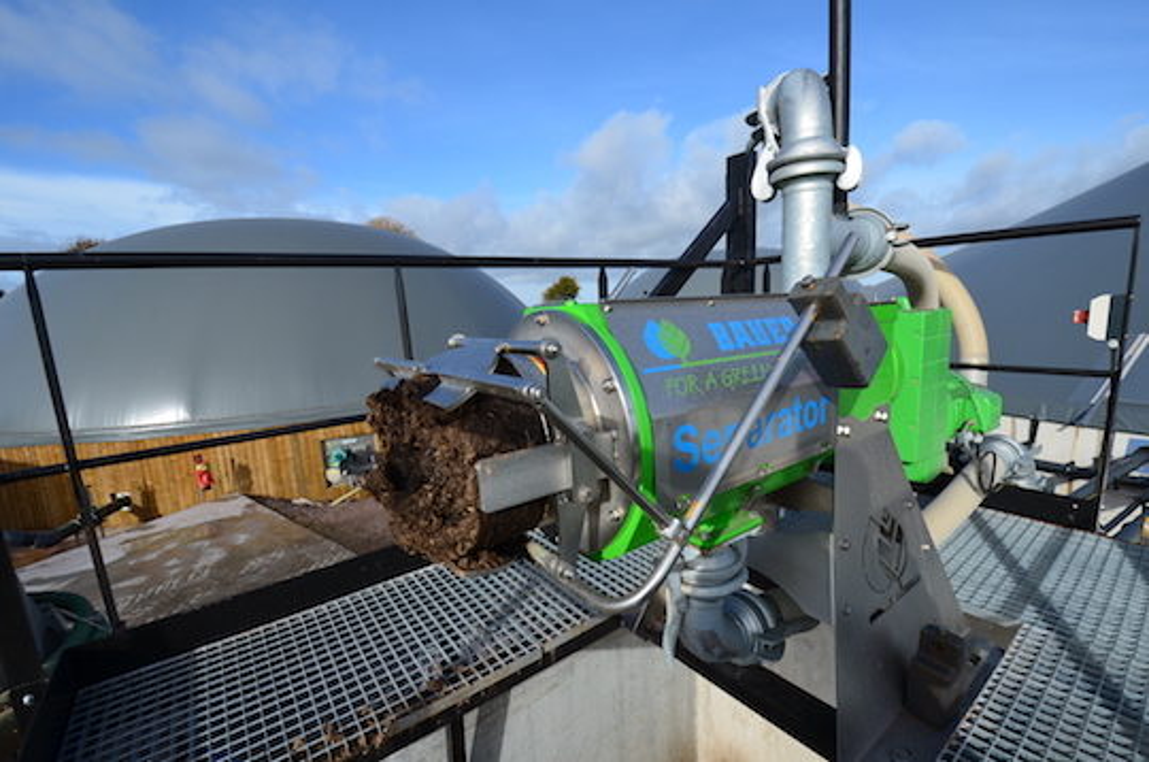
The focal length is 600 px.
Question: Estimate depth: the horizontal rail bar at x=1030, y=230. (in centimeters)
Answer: 227.9 cm.

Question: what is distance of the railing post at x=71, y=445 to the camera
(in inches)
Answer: 64.4 in.

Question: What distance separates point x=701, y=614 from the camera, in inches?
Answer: 58.7 in.

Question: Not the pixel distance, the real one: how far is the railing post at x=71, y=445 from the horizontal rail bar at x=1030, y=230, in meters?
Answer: 3.235 m.

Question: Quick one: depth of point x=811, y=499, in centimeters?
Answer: 143.3 cm.

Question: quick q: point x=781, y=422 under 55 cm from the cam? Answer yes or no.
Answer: No.

